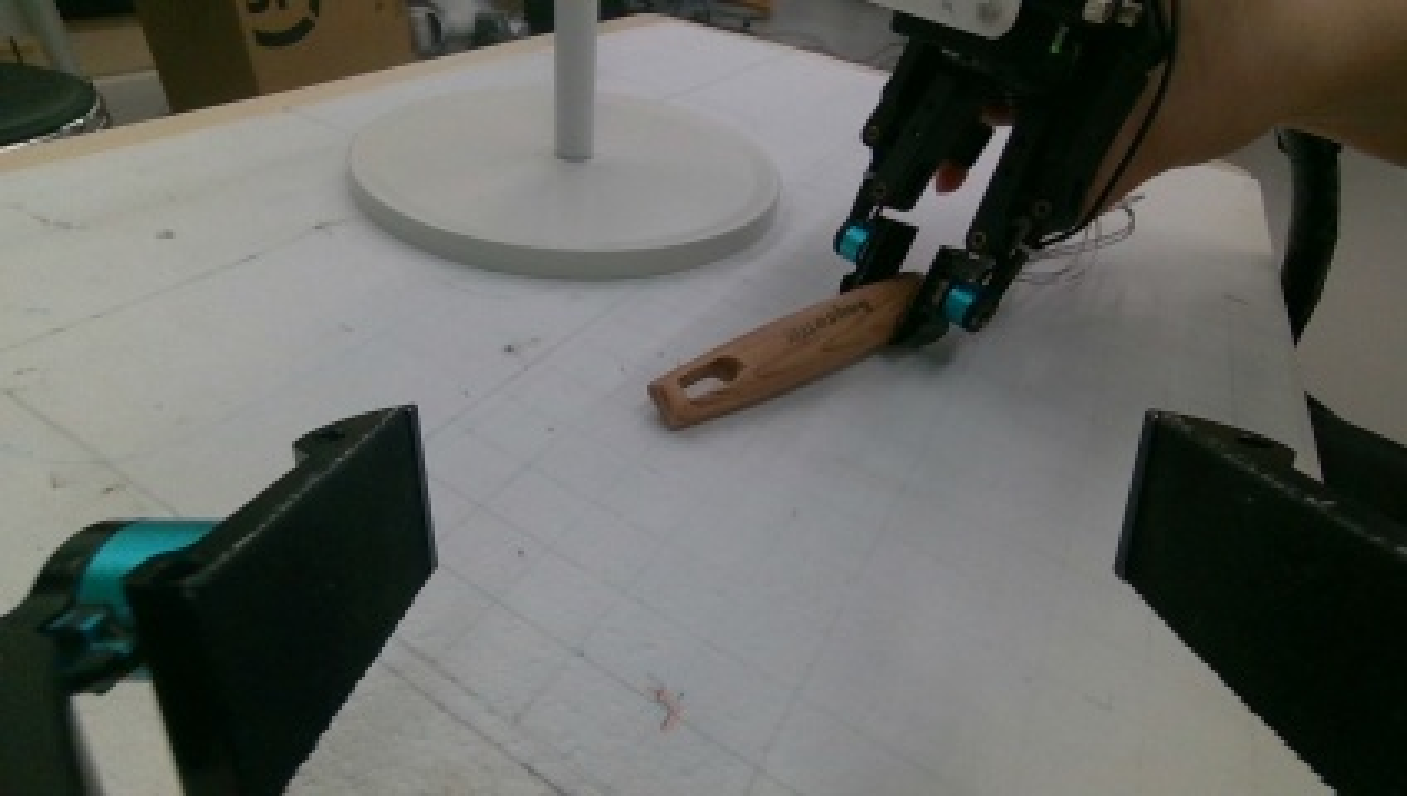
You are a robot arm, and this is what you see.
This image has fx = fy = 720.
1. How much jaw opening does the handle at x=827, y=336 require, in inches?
0.9 inches
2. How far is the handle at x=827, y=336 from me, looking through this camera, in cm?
25.2 centimetres
